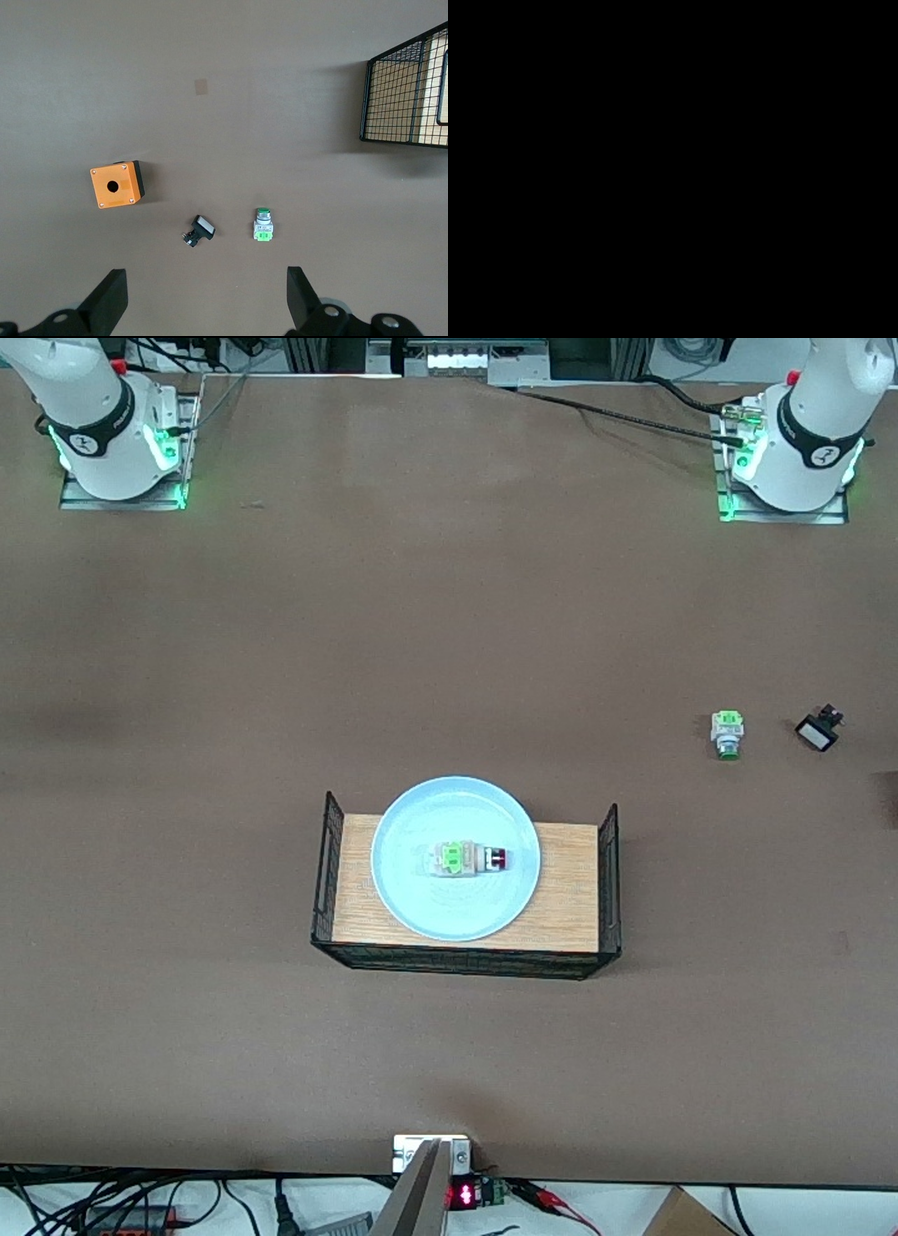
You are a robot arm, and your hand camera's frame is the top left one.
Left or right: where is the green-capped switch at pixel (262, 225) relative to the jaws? right
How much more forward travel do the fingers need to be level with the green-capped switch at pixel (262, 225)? 383 millimetres
